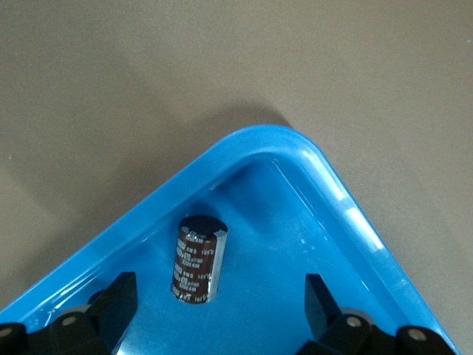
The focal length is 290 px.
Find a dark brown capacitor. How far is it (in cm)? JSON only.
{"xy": [199, 259], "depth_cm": 16.1}
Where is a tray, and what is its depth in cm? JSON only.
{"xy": [310, 159], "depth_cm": 14.0}
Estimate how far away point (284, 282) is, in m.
0.200
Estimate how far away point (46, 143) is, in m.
0.172
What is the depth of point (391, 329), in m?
0.209
